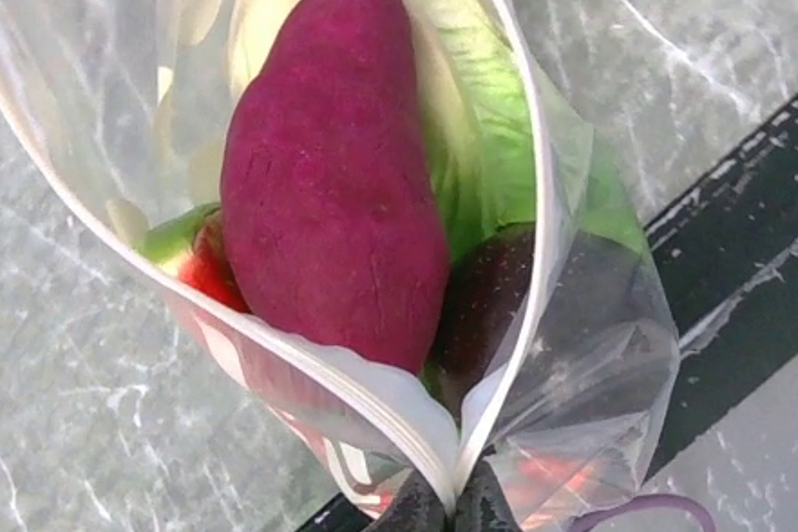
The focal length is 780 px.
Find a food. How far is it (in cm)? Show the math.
Pixel: (333, 225)
Edges: (221, 196), (425, 162)
Size in pixels = sqrt((425 - 221)^2 + (196 - 162)^2) = 207 px
Actual size: about 4.6 cm
Depth = focal length * actual size / size in pixels = 780 * 4.6 / 207 = 17.3 cm
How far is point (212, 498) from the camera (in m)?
0.45
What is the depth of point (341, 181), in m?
0.17
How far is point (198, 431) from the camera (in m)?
0.43
